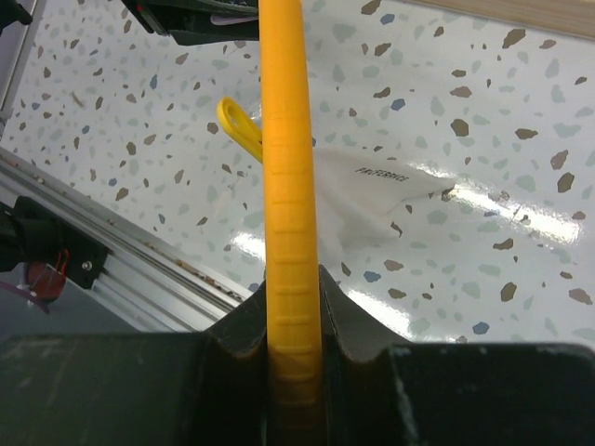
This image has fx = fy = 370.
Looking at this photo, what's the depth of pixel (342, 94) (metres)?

around 0.426 metres

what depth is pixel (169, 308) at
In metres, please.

around 0.491 metres

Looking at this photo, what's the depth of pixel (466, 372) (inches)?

around 1.4 inches

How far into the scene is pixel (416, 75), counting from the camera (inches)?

around 15.8 inches

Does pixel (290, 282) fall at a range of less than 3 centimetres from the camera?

no

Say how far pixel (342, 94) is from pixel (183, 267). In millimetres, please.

around 300 millimetres

